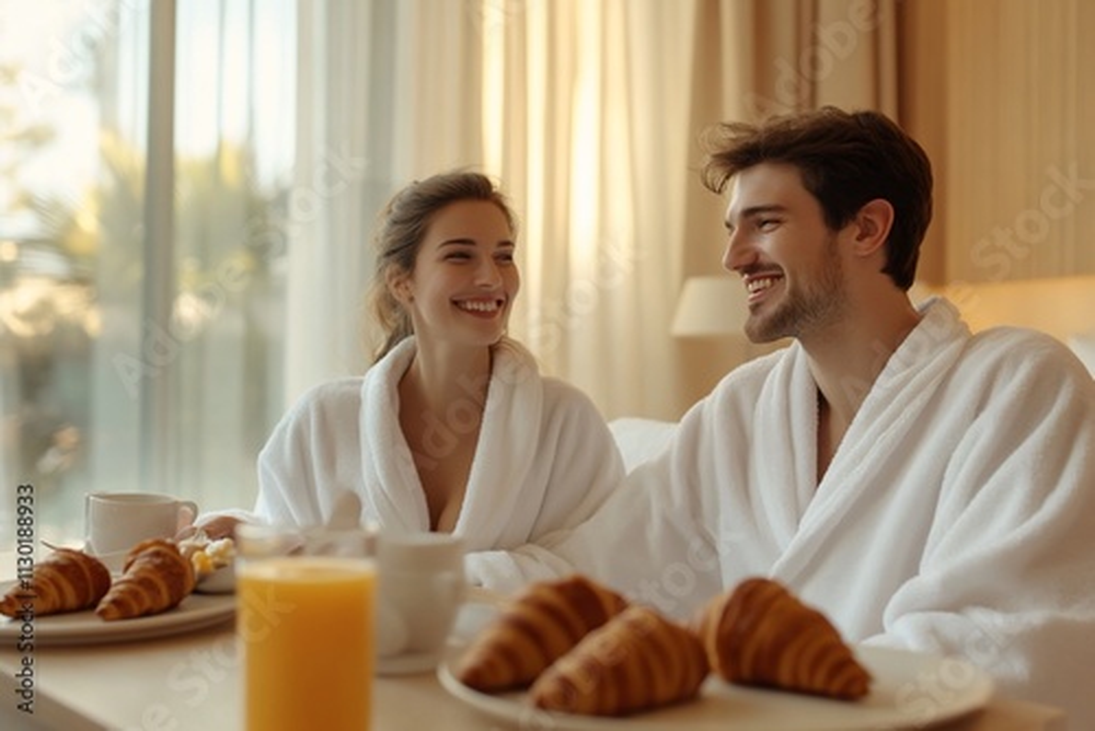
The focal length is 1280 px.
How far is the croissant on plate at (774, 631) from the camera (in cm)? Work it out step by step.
Edges: (704, 646), (868, 672)
True span ~ 10.3 cm
Span in pixels = sqrt((868 - 704)**2 + (672 - 646)**2) = 166 px
Distance from the camera = focal length * true span / span in pixels = 1280 * 10.3 / 166 = 79.4 cm
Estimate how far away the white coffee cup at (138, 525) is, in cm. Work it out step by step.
Edges: (85, 513), (197, 513)
True span ~ 12.0 cm
Span in pixels = 197 - 85 = 112 px
Distance from the camera = focal length * true span / span in pixels = 1280 * 12.0 / 112 = 137.1 cm
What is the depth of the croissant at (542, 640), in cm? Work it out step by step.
Edges: (467, 685), (596, 583)
True span ~ 10.3 cm
Span in pixels = sqrt((596 - 467)**2 + (685 - 583)**2) = 164 px
Distance from the camera = focal length * true span / span in pixels = 1280 * 10.3 / 164 = 80.4 cm
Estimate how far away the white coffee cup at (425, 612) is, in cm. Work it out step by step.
Edges: (418, 533), (419, 673)
True span ~ 9.8 cm
Span in pixels = sqrt((419 - 418)**2 + (673 - 533)**2) = 140 px
Distance from the camera = focal length * true span / span in pixels = 1280 * 9.8 / 140 = 89.6 cm
